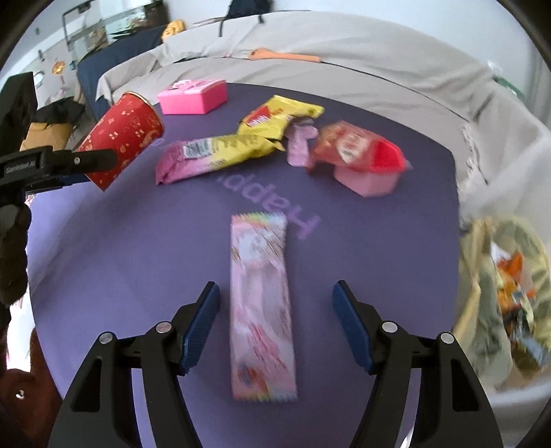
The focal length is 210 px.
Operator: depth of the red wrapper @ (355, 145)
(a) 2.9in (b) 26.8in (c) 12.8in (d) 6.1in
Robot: d
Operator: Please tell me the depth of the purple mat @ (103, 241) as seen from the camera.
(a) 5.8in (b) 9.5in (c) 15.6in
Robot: a
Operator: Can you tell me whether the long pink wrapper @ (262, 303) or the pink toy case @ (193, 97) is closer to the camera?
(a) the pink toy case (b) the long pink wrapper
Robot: b
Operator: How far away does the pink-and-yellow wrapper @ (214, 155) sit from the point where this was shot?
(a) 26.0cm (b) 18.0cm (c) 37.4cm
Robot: b
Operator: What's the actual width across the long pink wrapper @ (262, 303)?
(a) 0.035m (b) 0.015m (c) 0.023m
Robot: a
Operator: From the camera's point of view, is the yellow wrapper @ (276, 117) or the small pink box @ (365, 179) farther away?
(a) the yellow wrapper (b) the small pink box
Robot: a
